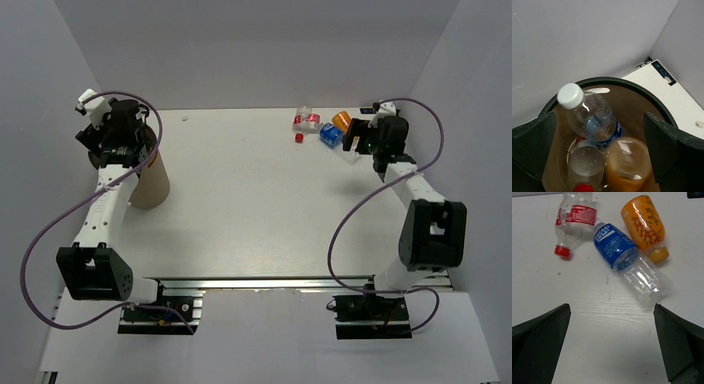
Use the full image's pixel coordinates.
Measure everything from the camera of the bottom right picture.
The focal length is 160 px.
Tell me how much farther the gripper must advance to line up with the stubby orange bottle near 644,224.
7.1 inches.
how much to nudge the hand left or right for the stubby orange bottle near 644,224
Right: 2.0 inches.
